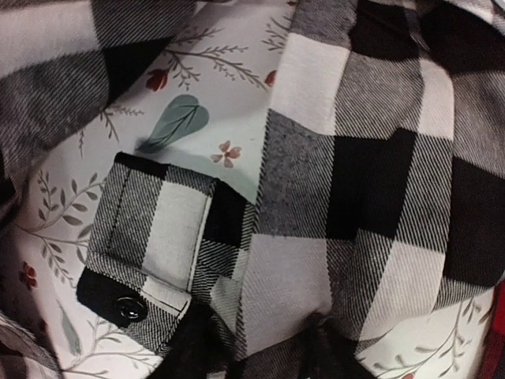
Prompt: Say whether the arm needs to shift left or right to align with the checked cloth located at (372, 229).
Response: The checked cloth located at (372, 229)? right.

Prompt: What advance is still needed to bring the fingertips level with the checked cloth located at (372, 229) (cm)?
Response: Around 0.5cm forward.

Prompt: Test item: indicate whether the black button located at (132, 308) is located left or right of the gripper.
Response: I'm going with left.

